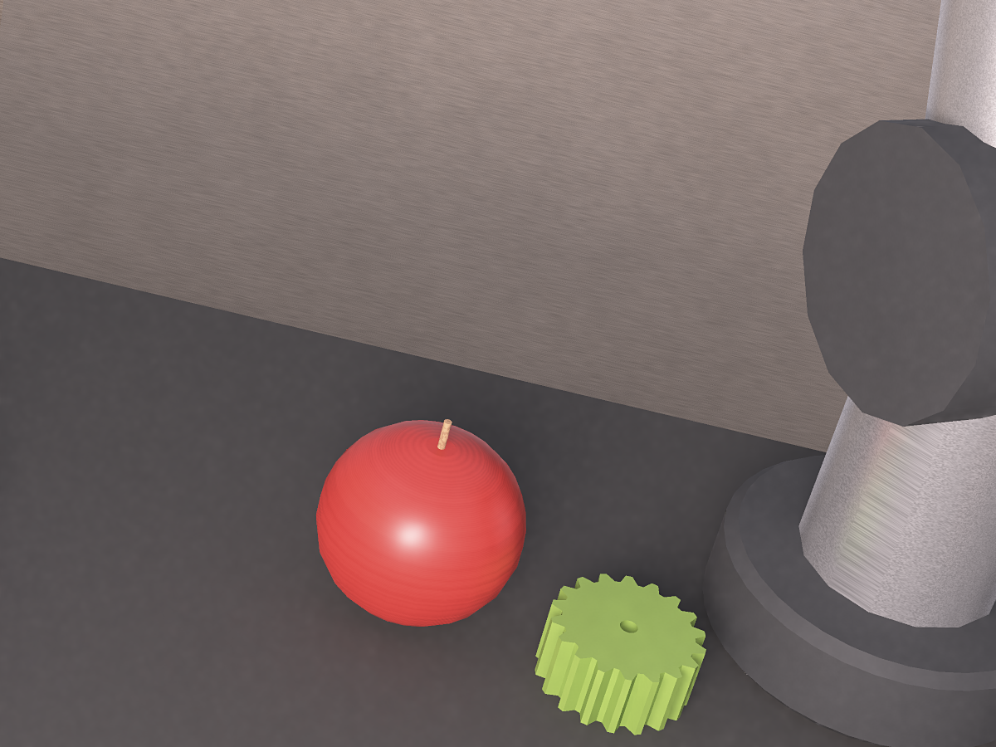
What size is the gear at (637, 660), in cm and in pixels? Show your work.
Actual size ≈ 5.0 cm
Edge pixels: (544, 629), (694, 679)
Size in the image = √((694 - 544)² + (679 - 629)²) = 158 px
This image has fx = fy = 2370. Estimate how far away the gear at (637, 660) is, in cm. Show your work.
Depth = focal length · actual size / size in the image = 2370 · 5.0 / 158 = 75.0 cm
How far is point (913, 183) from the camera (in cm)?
70.3
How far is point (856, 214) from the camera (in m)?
0.729
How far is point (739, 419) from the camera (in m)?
2.064
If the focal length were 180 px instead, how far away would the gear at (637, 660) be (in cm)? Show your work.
Depth = focal length · actual size / size in the image = 180 · 5.0 / 158 = 5.7 cm
